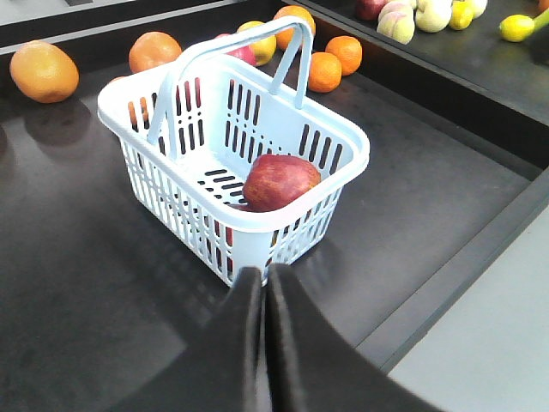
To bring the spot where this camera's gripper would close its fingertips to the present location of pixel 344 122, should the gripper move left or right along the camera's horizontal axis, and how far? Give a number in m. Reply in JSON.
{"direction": "right", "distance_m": 0.084}

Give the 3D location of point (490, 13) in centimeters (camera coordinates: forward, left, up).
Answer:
(120.2, -63.1, 49.3)

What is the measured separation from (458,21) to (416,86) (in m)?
0.41

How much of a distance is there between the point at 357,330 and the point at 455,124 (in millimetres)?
471

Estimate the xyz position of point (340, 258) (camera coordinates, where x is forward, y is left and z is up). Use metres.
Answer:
(0.510, -0.089, -0.086)

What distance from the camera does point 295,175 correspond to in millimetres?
420

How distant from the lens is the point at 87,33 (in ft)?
2.44

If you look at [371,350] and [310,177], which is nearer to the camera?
[371,350]

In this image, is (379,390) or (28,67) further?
(28,67)

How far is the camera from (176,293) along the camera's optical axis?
455 millimetres

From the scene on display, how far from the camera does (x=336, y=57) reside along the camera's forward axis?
0.81 metres

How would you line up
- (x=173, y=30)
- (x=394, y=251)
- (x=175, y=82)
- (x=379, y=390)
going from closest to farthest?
(x=379, y=390), (x=175, y=82), (x=394, y=251), (x=173, y=30)

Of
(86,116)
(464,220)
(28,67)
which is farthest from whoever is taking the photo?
(86,116)

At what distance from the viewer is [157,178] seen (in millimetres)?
454

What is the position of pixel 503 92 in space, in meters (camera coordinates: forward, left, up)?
(0.853, -0.475, 0.191)

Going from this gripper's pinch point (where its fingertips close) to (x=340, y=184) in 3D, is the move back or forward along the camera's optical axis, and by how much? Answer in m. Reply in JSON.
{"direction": "forward", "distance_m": 0.286}

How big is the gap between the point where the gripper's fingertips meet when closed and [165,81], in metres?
0.26

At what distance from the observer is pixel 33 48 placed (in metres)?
0.65

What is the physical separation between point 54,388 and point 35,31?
2.145ft

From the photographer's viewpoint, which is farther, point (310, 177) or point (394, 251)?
point (394, 251)

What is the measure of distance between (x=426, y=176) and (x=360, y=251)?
0.20m

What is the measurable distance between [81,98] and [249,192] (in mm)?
444

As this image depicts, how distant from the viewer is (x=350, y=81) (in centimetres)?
83.7

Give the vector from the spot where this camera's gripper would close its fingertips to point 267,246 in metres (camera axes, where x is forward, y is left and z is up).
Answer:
(0.275, 0.000, -0.026)

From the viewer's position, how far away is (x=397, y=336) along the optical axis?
370mm

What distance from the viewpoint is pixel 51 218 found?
52.0 centimetres

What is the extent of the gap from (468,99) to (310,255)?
429 mm
